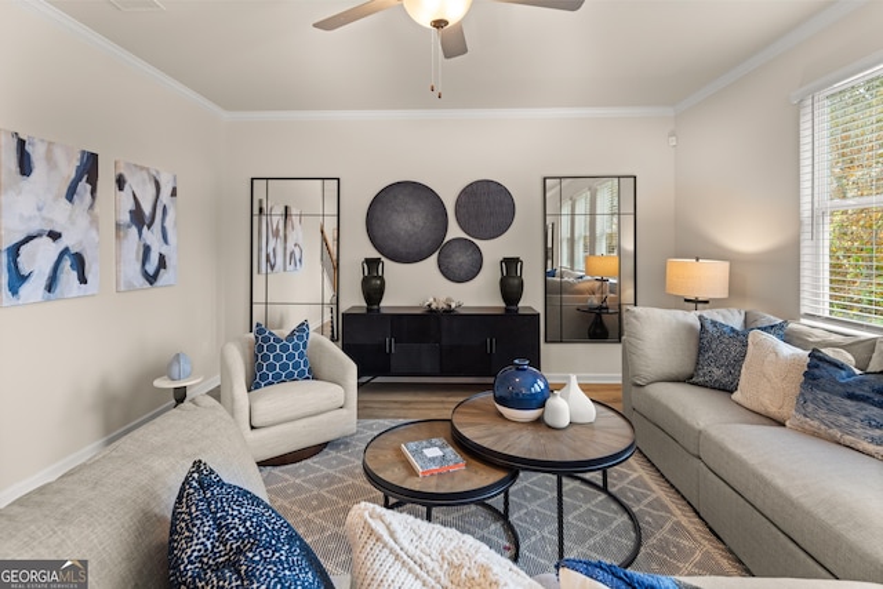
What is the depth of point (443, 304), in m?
4.19
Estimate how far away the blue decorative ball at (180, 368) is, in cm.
304.9
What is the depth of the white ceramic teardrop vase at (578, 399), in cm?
211.9
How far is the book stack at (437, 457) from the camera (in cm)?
183.3
